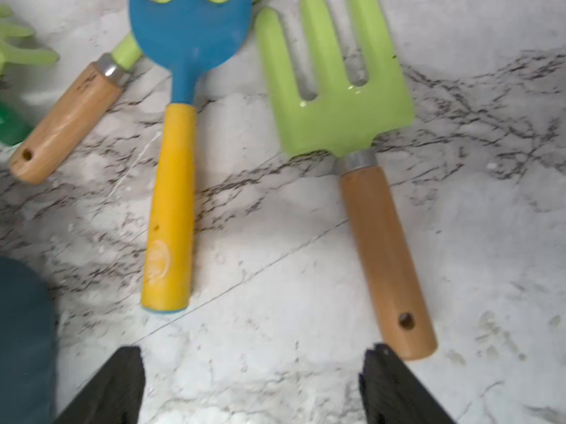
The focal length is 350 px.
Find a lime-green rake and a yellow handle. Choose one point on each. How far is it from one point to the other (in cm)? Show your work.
Lime-green rake: pixel (337, 123), depth ≈ 18.9 cm
Yellow handle: pixel (172, 218), depth ≈ 18.3 cm
Gap across the image ≈ 9.8 cm
Depth gap = 18.9 − 18.3 = 0.6 cm
Total distance = √(gap across the image² + depth gap²) = √(9.8² + 0.6²) = 9.8 cm
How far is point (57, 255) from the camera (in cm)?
22.2
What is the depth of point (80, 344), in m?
0.210
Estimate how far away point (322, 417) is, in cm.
17.7
